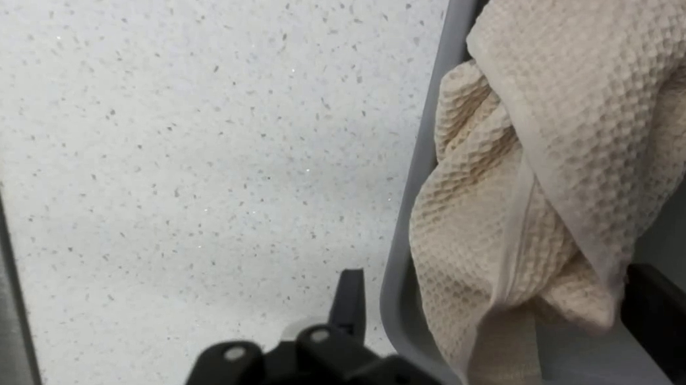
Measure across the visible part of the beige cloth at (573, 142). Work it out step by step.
True span ≈ 10.1 cm
Endpoints: (464, 61), (661, 207)
Span in the image = √((661 - 464)² + (207 - 61)²) = 245 px
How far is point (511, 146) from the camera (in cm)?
19.1
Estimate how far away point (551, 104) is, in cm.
17.1
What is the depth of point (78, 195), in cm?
27.9
